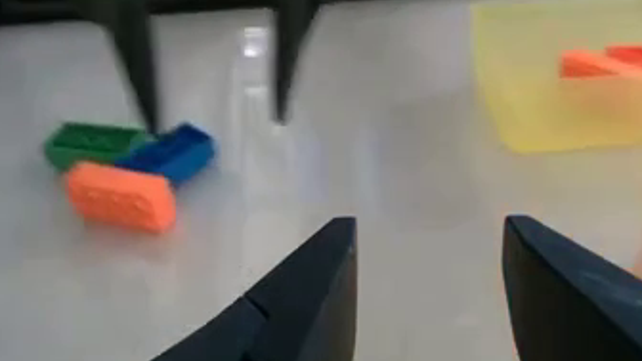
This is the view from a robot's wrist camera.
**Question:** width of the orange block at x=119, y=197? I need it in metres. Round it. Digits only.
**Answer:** 0.04

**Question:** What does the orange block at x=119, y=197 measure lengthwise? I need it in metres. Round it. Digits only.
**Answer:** 0.07

